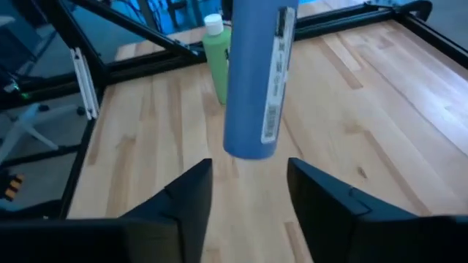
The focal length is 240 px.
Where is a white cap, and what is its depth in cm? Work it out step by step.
Pixel: (213, 19)
Endpoints: (211, 14), (217, 34)
Apparent span = sqrt((217 - 211)^2 + (34 - 14)^2) = 21 px
Actual span ≈ 3.3 cm
Distance = focal length * actual span / apparent span = 240 * 3.3 / 21 = 37.7 cm
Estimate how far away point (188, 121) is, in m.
0.46
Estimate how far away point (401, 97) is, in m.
0.41
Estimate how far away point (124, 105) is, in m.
0.52
